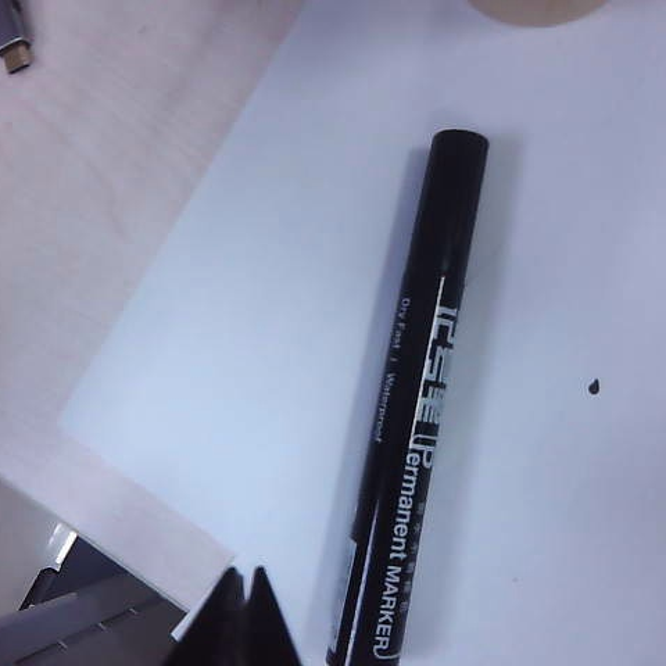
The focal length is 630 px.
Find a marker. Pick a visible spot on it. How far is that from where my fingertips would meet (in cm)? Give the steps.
Where the fingertips would meet: pixel (250, 576), depth ~ 9.6 cm
Marker: pixel (371, 625), depth ~ 15.2 cm
Forward = object depth - fingertip depth = 15.2 - 9.6 = 5.6 cm
Right of the fingertips ~ 2.4 cm
Down from the fingertips ~ 3.3 cm
Total distance = sqrt(forward**2 + right**2 + down**2) = sqrt(5.6**2 + 2.4**2 + 3.3**2) = 6.9 cm
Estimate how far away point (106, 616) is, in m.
0.611
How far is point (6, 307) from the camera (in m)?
0.199
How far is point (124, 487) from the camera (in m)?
0.186
